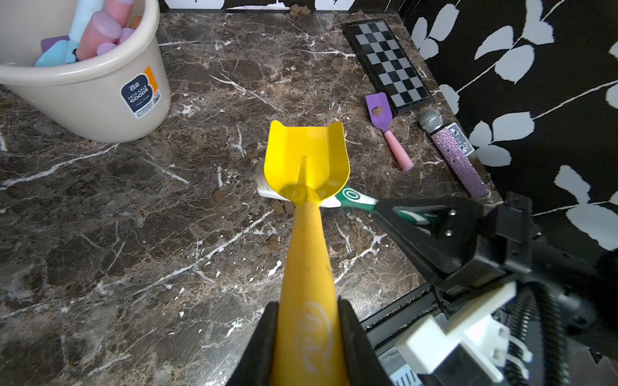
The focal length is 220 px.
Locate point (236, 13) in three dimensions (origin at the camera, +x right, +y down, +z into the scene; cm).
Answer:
(-16.5, -40.3, 53.5)

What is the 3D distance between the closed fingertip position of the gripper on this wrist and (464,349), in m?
0.114

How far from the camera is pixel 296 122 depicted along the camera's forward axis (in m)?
0.485

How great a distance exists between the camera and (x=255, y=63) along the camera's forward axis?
50.4cm

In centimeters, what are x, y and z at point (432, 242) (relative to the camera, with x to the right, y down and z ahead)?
(10.9, 4.3, 18.3)

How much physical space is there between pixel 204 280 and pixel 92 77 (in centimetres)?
28.2

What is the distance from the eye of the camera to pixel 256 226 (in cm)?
39.3

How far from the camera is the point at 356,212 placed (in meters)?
0.457

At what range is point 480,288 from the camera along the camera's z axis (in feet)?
0.559

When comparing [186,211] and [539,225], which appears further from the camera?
[539,225]

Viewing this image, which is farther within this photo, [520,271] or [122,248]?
[122,248]

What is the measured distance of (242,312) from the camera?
347 mm

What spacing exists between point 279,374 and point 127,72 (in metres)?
0.338

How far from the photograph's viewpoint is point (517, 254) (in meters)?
0.146

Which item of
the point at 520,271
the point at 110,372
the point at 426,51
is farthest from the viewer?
the point at 426,51

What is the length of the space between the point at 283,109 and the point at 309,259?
0.442 meters

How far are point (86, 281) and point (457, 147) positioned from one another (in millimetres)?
763

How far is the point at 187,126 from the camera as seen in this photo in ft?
1.362

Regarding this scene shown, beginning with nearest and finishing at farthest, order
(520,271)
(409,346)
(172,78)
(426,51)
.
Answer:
(409,346) < (520,271) < (172,78) < (426,51)

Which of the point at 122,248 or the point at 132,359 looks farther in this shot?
the point at 122,248

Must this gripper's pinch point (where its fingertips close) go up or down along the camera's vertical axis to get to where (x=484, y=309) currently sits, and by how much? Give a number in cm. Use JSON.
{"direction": "down", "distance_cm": 3.0}

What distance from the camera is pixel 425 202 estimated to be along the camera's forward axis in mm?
211

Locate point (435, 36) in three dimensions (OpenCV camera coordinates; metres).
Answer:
(0.436, -0.465, 0.712)

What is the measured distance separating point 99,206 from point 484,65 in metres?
0.946

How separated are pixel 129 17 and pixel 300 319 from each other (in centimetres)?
39.2

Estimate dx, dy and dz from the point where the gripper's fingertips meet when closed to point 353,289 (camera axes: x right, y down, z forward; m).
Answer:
(0.094, 0.129, 0.311)

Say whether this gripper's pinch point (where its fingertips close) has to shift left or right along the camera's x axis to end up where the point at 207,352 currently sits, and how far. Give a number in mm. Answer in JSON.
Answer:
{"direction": "left", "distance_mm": 142}
